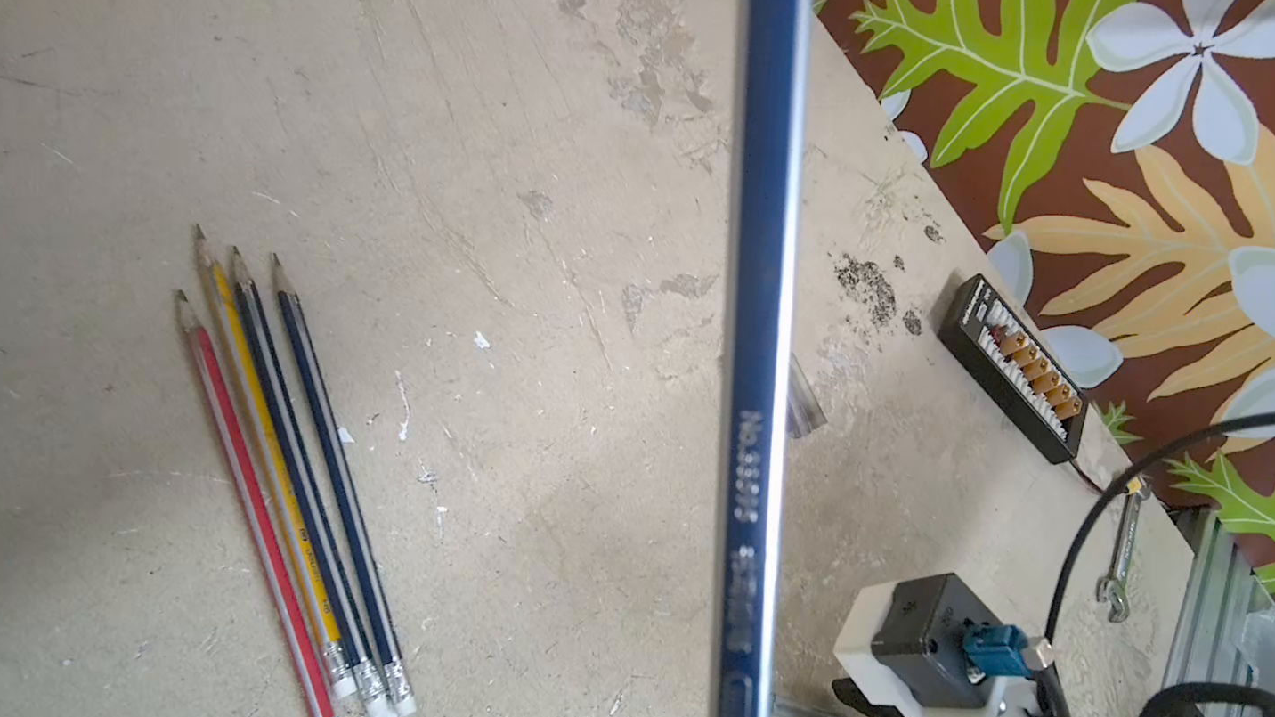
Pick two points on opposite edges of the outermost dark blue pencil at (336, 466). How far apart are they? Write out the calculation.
Actual span ≈ 18.5 cm
Edge pixels: (279, 263), (406, 714)
Span in the image = √((406 − 279)² + (714 − 263)²) = 469 px
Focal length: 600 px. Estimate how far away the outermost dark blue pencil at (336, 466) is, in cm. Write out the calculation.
Distance from the camera = focal length × actual span / span in the image = 600 × 18.5 / 469 = 23.7 cm
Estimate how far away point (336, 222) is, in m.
0.27
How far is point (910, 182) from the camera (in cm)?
50.7
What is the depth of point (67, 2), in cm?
25.0
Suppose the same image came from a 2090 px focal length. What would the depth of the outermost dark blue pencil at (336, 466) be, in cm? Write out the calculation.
Distance from the camera = focal length × actual span / span in the image = 2090 × 18.5 / 469 = 82.4 cm
